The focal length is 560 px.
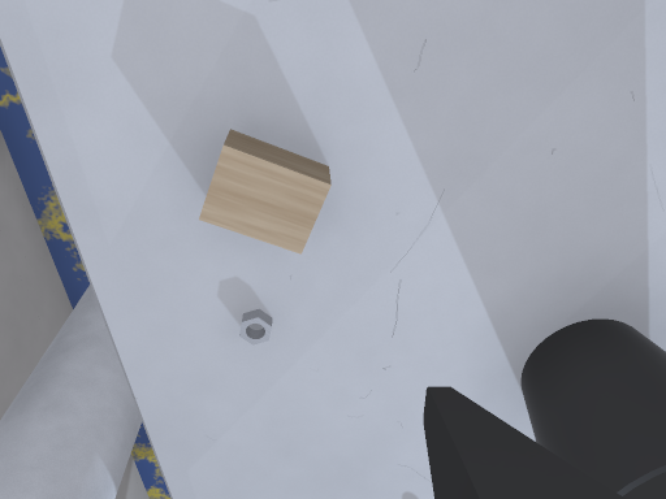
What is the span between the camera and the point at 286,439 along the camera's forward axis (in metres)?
0.277

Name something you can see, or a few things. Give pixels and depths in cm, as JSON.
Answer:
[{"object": "cup", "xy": [601, 404], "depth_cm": 20.4}, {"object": "block", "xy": [266, 192], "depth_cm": 19.5}, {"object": "nut", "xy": [255, 334], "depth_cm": 24.2}]

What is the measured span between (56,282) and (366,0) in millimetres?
859

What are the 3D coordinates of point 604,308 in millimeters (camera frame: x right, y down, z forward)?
(121, 26, 249)

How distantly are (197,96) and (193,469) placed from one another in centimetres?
18.8

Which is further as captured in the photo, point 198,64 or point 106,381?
point 106,381

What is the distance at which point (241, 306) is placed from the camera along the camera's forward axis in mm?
239

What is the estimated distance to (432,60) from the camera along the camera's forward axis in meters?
0.196

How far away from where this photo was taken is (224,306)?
23.9cm

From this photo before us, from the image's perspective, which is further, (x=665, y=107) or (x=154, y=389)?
(x=154, y=389)

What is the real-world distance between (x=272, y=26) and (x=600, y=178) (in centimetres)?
13.8

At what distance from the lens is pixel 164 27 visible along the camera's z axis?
187 mm

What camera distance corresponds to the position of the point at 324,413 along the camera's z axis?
0.886 ft

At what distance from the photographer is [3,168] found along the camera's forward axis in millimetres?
794

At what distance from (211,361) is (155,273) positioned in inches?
1.97

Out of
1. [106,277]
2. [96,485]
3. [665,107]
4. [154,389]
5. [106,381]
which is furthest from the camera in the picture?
[106,381]

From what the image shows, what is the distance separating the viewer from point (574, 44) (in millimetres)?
196

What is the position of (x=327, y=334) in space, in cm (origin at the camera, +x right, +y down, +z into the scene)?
(-0.3, 3.8, 24.9)
